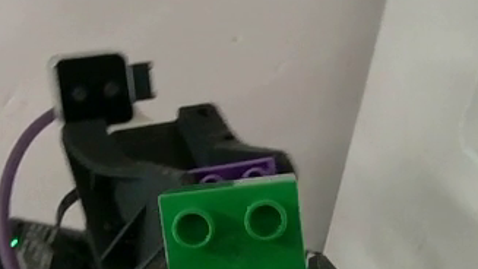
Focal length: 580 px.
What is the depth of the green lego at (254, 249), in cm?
13.1
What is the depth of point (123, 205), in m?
0.27
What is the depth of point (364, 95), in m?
0.72
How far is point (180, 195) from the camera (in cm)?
13.0
